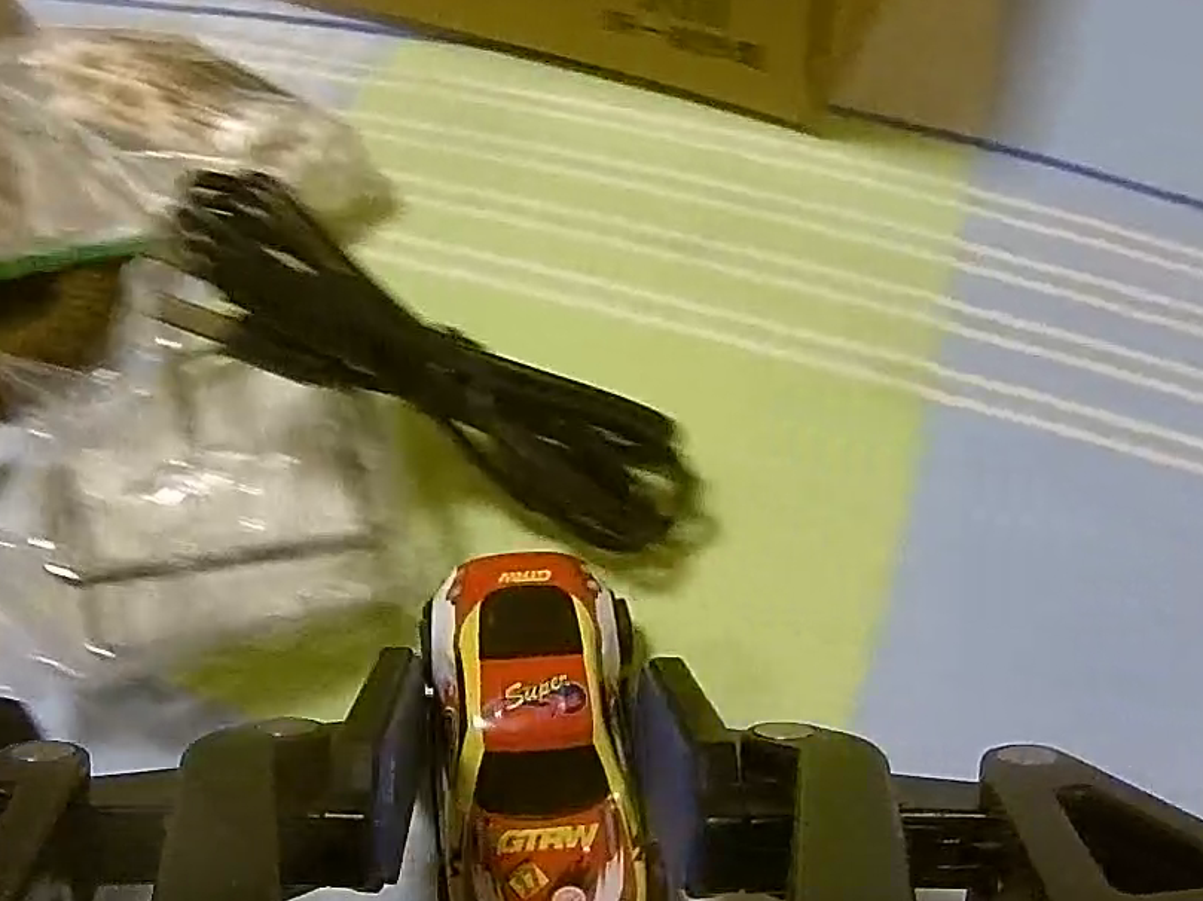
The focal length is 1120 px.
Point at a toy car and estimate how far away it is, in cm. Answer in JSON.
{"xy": [546, 860], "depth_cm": 12.3}
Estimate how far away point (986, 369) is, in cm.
20.2
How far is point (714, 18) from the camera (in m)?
0.226
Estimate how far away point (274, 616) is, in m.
0.163
